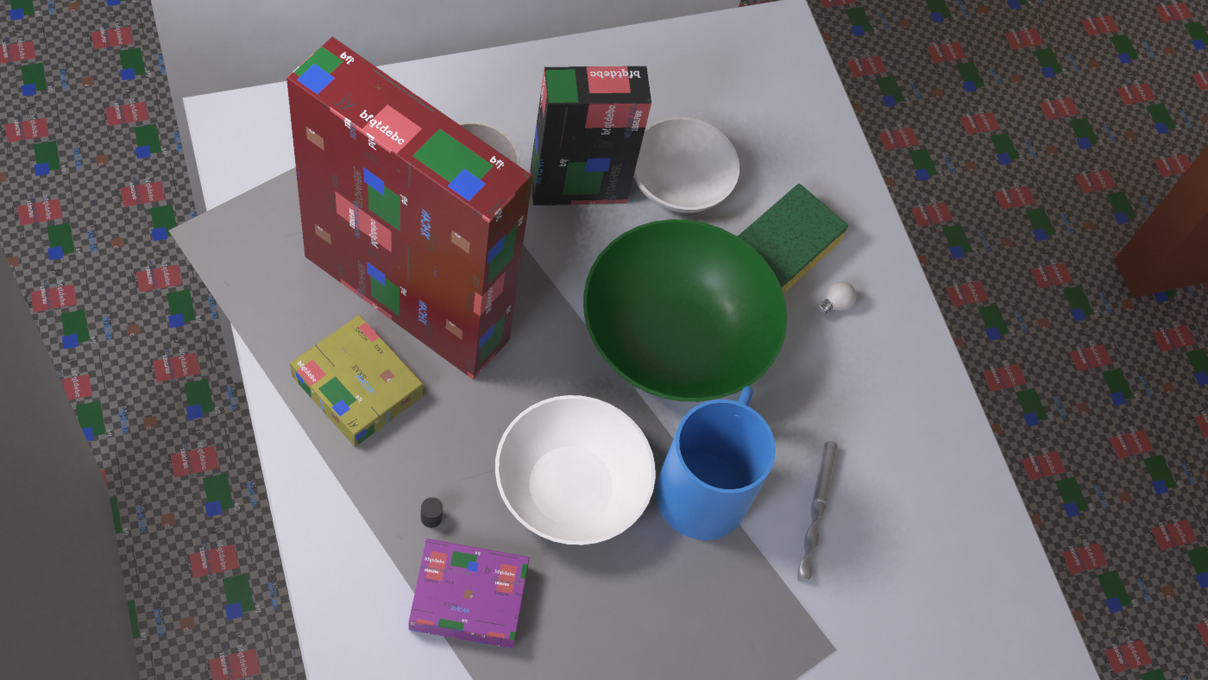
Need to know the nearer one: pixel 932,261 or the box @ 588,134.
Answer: box @ 588,134
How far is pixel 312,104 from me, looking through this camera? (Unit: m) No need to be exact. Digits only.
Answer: 1.2
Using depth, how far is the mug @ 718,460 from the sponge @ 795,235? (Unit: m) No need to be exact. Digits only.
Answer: 0.2
